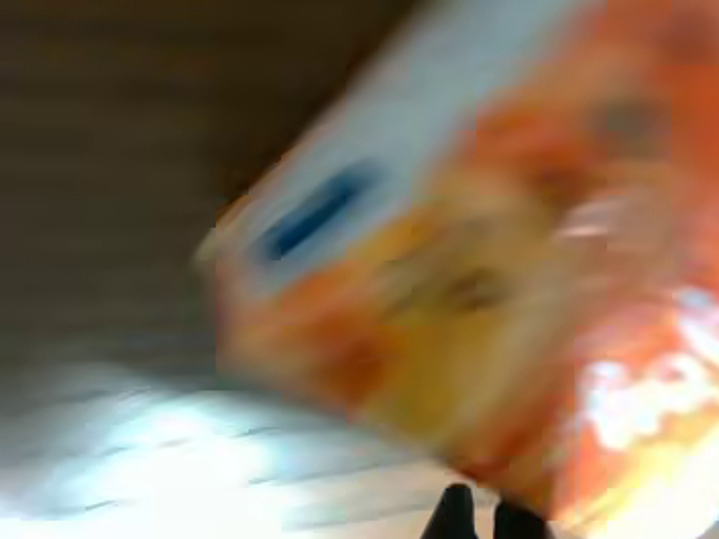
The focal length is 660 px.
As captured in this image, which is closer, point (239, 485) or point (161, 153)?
point (161, 153)

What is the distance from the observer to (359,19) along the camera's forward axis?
0.232 feet

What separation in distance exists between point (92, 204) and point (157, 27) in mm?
19

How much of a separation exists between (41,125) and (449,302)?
0.143ft

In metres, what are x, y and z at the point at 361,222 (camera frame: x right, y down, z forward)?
(0.001, -0.005, 0.074)

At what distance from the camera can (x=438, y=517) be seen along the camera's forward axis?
0.080 metres

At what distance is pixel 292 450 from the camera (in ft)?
0.308

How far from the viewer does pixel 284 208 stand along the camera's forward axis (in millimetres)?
75

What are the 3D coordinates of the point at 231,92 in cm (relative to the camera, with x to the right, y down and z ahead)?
(-1.3, -1.8, 7.1)

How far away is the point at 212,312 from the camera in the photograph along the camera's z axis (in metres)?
0.081

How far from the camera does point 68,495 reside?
8.8 centimetres

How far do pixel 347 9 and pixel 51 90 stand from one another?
2.9 cm

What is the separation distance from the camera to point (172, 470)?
3.56 inches

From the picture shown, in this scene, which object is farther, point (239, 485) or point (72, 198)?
point (239, 485)

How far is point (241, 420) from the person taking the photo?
89mm

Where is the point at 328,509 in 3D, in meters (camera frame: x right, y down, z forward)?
(-0.004, 0.037, 0.101)

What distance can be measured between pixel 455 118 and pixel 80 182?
0.125ft

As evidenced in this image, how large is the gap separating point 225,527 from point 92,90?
6.2cm

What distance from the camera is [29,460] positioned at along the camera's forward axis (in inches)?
3.30
